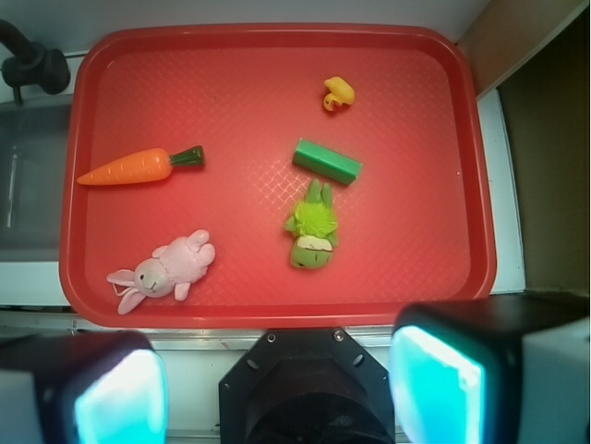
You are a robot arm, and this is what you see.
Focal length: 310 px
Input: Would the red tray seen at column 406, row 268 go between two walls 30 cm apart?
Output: no
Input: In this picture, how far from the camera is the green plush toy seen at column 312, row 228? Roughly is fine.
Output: ~26 cm
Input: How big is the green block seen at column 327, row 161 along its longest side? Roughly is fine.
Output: ~6 cm
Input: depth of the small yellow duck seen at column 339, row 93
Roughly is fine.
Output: ~29 cm
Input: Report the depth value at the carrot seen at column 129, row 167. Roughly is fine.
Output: ~27 cm
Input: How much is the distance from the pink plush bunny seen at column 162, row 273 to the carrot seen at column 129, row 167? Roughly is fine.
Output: ~10 cm
